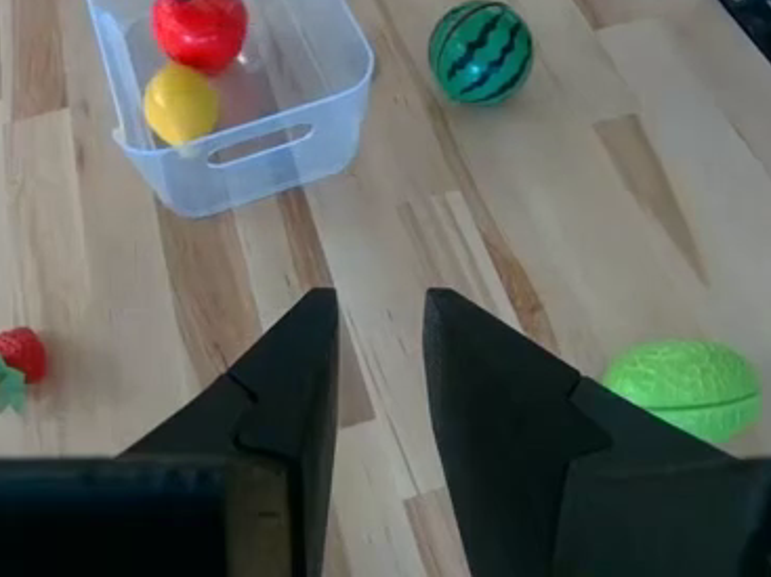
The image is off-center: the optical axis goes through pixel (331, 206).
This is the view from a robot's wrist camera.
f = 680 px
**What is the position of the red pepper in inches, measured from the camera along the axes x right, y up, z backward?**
(-3.2, 4.6, -16.0)

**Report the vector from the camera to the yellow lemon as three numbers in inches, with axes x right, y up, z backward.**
(-3.4, 2.5, -15.3)

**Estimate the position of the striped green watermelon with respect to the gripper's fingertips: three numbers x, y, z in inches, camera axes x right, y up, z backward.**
(3.1, 4.4, -11.2)

